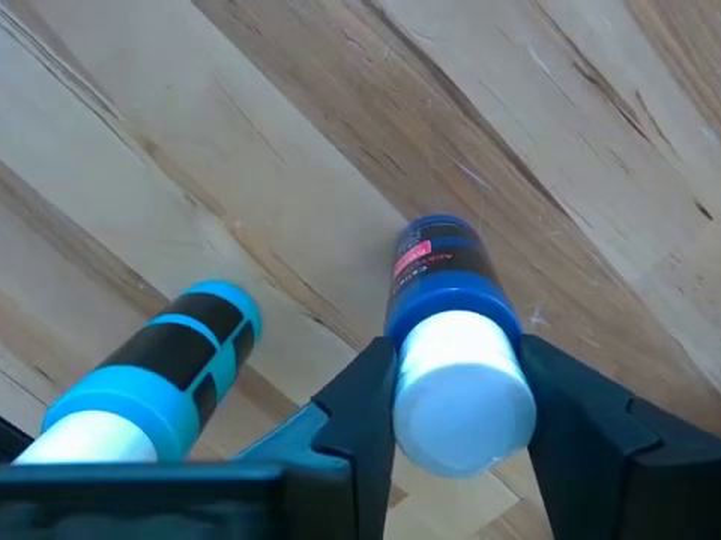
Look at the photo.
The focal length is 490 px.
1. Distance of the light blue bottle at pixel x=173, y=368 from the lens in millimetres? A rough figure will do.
The depth is 137 mm.
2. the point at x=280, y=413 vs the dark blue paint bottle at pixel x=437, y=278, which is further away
Looks like the point at x=280, y=413.
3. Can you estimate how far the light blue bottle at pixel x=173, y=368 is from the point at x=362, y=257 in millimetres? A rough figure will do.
Just about 75 mm.
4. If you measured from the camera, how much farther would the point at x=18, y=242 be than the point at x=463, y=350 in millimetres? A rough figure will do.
Something like 106 mm.
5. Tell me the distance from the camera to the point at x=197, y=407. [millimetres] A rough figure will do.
Depth: 137 mm.
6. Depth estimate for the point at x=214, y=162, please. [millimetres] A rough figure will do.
Close to 176 mm.
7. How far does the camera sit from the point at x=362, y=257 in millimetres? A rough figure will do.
Approximately 182 mm.
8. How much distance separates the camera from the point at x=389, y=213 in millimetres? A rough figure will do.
Around 175 mm.
